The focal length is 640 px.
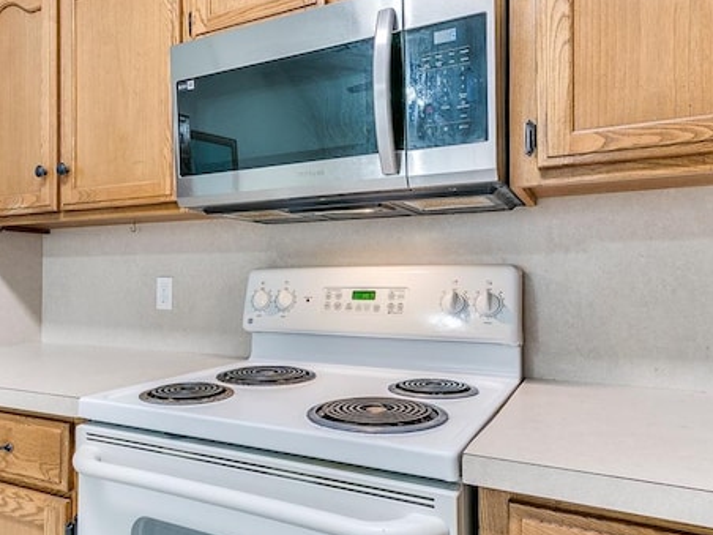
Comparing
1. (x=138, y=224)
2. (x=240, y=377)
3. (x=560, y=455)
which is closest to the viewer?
(x=560, y=455)

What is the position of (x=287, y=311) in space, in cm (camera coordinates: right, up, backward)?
(-18, -11, -166)

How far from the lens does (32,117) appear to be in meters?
1.79

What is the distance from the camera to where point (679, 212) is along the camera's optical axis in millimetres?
1359

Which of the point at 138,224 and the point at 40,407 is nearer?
the point at 40,407

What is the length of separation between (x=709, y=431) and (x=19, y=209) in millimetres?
1767

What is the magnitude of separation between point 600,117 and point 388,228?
630 mm

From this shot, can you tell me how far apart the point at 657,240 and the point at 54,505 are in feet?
4.49

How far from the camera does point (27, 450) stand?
1356 millimetres

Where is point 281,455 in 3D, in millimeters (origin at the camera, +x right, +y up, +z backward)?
(-123, -303, -1053)

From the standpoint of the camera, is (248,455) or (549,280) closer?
(248,455)

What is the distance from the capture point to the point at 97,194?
5.52 feet

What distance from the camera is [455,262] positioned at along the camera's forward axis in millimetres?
1567

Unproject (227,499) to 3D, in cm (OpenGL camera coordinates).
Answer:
(-20, -36, -102)

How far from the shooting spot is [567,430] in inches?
41.9

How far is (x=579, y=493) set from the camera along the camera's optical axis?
0.87 m

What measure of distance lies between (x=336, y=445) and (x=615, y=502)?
384 millimetres

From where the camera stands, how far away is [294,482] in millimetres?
1023

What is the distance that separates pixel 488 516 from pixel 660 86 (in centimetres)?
75

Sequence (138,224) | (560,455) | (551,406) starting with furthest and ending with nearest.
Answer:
(138,224) → (551,406) → (560,455)

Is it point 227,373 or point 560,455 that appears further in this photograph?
point 227,373

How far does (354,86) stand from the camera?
50.4 inches

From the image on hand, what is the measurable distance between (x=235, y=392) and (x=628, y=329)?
2.75ft
